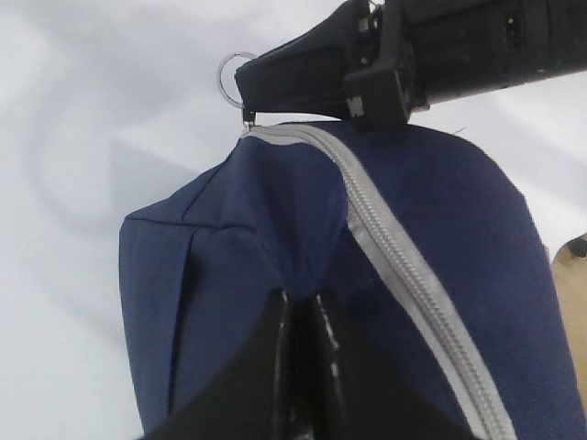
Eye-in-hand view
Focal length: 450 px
closer to camera (the surface at (76, 136) vs the surface at (439, 116))	surface at (76, 136)
depth of the surface at (5, 144) (cm)	35.0
the surface at (439, 116) distance from the surface at (185, 93) (cm)	24.8
the surface at (5, 144)–the surface at (215, 104) distance (cm)	16.6
camera-to-surface at (185, 93) distance (cm)	39.5
distance the surface at (37, 105) to the surface at (76, 136) (cm)	3.9
camera-to-surface at (37, 105) distance (cm)	36.3
lens-to-surface at (215, 104) distance (cm)	39.9
